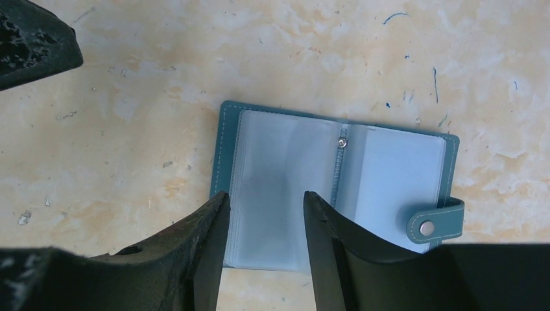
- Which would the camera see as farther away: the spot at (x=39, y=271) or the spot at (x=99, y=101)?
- the spot at (x=99, y=101)
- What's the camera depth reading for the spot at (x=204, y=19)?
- 16.8 centimetres
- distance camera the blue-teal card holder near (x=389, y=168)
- 17.6 centimetres
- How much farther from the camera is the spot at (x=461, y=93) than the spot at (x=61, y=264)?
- 16.5 centimetres
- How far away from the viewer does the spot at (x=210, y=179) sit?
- 17.6 centimetres
